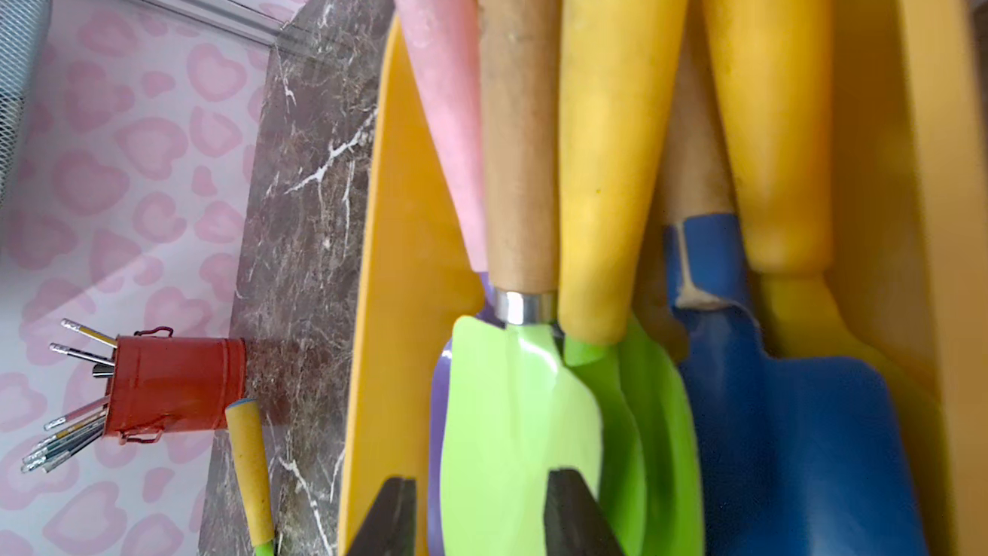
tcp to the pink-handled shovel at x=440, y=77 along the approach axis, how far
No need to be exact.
about 9 cm
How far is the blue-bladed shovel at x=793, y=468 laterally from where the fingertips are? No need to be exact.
7 cm to the right
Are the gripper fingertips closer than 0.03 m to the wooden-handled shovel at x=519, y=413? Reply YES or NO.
NO
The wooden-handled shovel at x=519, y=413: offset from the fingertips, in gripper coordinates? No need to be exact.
1 cm to the right / 2 cm down / 4 cm forward
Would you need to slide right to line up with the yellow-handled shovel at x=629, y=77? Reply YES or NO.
YES
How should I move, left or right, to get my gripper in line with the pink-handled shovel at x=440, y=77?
left
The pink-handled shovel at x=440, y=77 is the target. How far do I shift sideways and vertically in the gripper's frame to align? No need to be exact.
1 cm to the left / 5 cm up
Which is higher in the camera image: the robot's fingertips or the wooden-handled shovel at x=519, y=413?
the wooden-handled shovel at x=519, y=413
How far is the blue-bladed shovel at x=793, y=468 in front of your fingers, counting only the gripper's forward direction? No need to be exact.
about 1 cm
